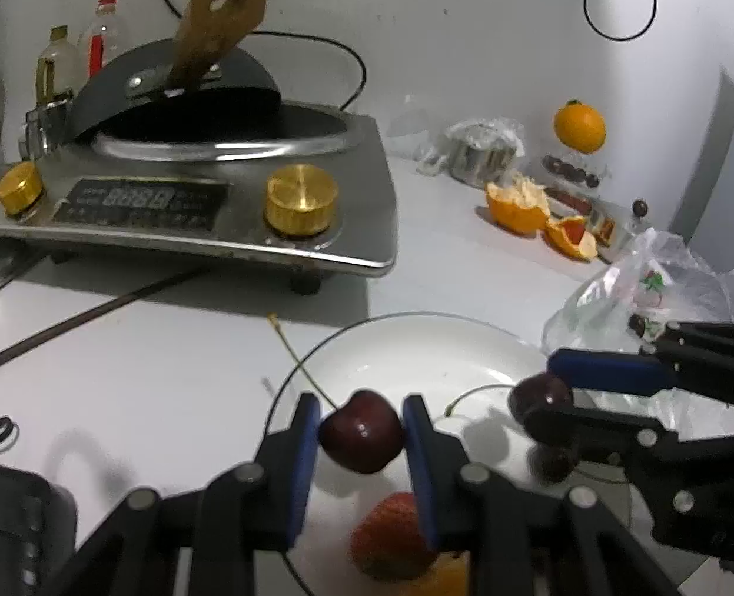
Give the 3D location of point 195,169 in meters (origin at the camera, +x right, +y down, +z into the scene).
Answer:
(-0.117, -0.090, 0.217)

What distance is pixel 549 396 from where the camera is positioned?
12.4 centimetres

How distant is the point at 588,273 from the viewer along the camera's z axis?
411 millimetres

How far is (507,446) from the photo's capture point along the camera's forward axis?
17.7 cm

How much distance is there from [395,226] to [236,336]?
0.12 meters

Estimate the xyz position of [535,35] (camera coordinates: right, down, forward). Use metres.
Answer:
(0.317, -0.498, 0.491)

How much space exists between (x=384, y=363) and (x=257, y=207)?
11.6 centimetres

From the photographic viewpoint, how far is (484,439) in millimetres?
179

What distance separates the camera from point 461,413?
190 millimetres

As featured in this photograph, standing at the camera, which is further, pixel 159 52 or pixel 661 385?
pixel 159 52

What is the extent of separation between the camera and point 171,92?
0.857 ft

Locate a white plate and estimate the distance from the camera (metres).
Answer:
[409,342], 0.202 metres

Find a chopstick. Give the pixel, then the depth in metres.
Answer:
[89, 316], 0.194 metres

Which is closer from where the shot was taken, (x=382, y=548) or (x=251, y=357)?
(x=382, y=548)

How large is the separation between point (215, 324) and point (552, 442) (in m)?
0.20

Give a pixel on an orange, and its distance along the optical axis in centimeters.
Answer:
[580, 127], 47.4 centimeters

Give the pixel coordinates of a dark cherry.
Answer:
(360, 432)

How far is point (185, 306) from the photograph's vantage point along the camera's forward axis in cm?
22.4

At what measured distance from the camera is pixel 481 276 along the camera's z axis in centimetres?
33.4

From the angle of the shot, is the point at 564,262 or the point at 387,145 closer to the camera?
the point at 564,262

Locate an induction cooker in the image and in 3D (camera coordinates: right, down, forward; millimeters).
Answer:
[197, 201], at (-101, -59, 195)

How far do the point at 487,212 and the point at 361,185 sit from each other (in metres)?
0.30
